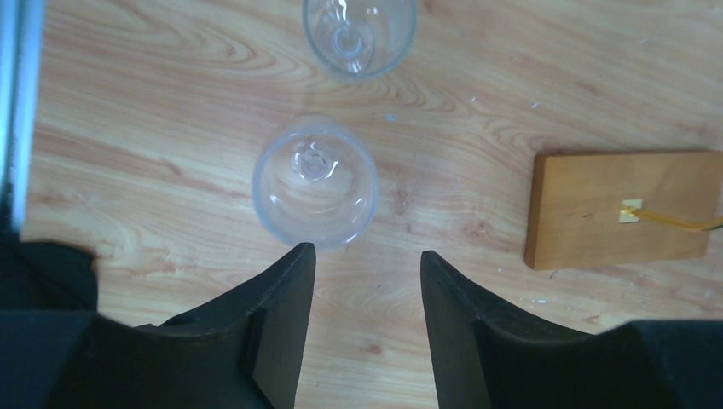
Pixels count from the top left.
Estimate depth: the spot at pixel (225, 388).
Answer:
0.060 meters
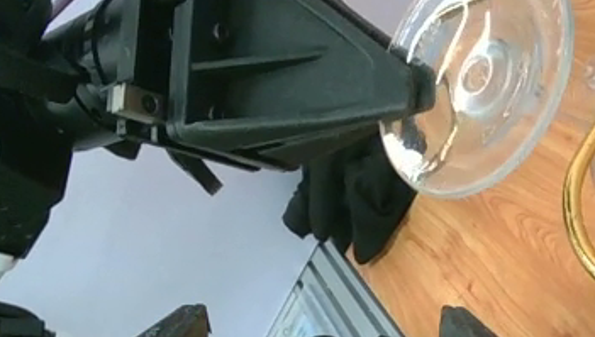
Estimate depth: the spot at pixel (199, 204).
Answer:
0.866 meters
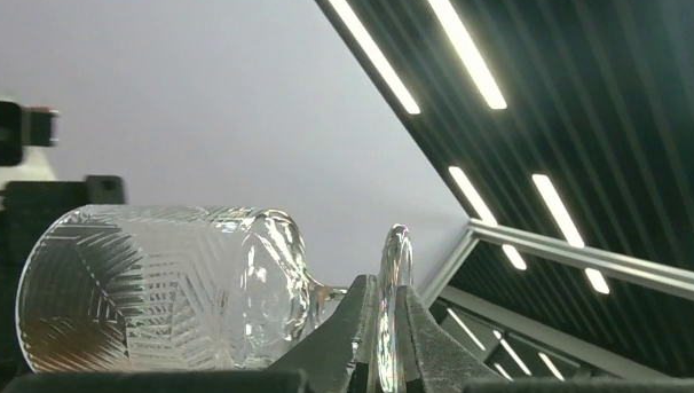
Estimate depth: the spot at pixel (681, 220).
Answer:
2.528 meters
